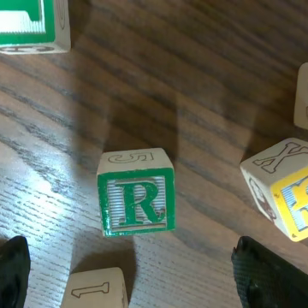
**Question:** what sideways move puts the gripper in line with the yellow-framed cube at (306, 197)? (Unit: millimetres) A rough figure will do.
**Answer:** right by 72

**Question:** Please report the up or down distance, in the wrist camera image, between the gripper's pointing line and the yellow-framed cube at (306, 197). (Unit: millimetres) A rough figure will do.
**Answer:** up by 8

